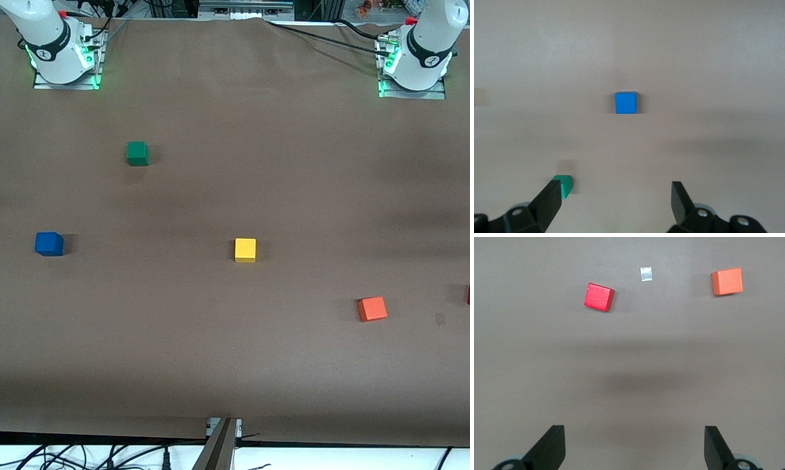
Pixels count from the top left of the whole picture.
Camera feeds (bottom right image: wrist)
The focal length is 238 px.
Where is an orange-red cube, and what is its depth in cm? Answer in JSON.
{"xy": [726, 281], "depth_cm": 50.0}
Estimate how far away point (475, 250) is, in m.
0.520
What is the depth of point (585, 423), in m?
0.600
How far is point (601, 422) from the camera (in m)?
0.601
